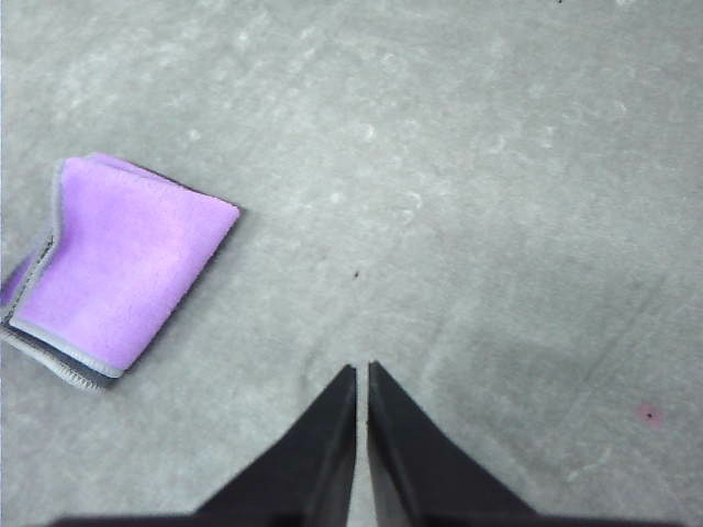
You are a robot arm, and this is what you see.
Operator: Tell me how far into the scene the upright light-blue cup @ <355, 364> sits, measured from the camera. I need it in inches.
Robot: I'd need a view that shows the upright light-blue cup, and this one doesn't.
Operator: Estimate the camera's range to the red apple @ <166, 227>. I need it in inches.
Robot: I don't see any red apple in this image.
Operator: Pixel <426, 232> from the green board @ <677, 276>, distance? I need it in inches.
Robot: I can't tell, because I don't see any green board.
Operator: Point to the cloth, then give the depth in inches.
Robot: <115, 265>, 12.2 inches
